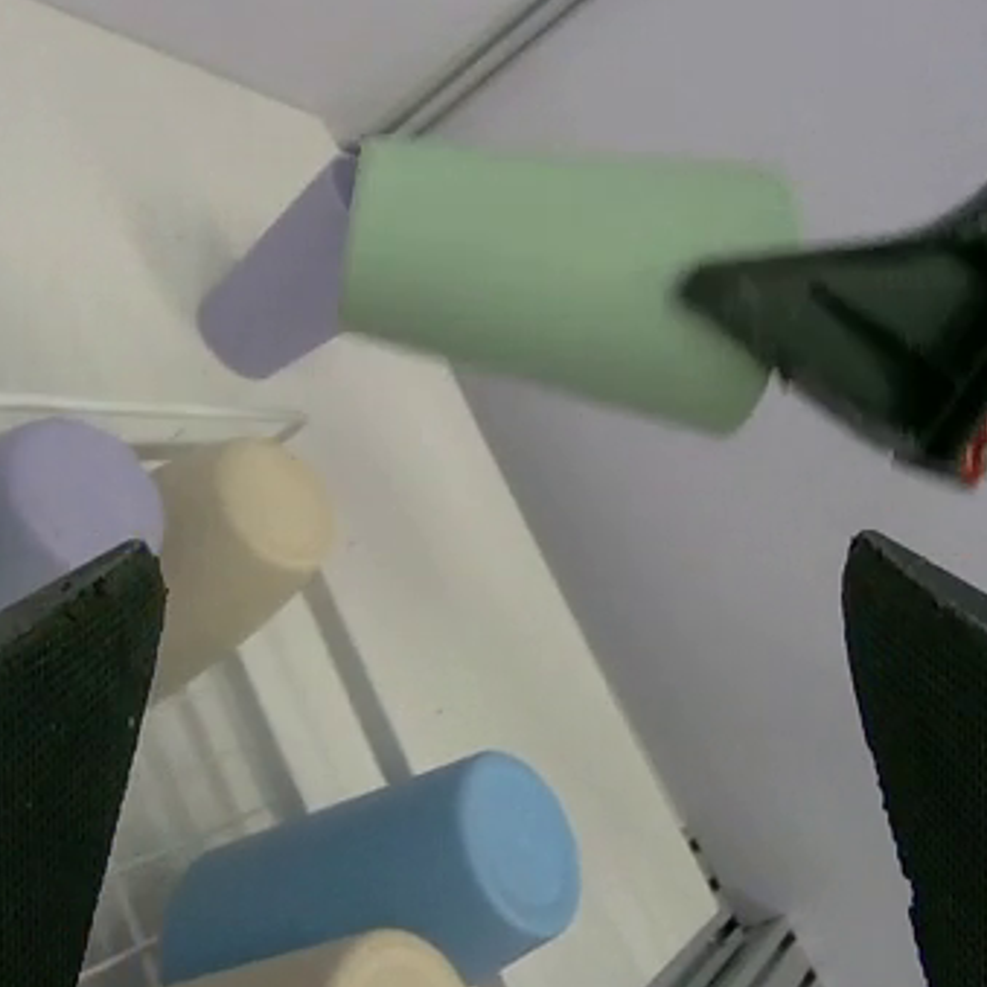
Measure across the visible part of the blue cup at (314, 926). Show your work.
Real size ≈ 14.5 cm
Opposite edges: (164, 980), (573, 834)
Apparent size = √((573 - 164)² + (980 - 834)²) = 434 px
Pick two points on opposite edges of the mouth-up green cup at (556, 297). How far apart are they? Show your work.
Real size ≈ 6.7 cm
Opposite edges: (538, 381), (587, 162)
Apparent size = √((587 - 538)² + (381 - 162)²) = 224 px
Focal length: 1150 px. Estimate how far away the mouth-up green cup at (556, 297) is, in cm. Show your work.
Depth = focal length × real size / apparent size = 1150 × 6.7 / 224 = 34.4 cm
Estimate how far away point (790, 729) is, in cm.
85.8
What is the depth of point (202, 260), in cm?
70.8
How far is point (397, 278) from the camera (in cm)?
32.9
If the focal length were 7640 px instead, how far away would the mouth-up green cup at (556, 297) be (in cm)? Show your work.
Depth = focal length × real size / apparent size = 7640 × 6.7 / 224 = 228.5 cm
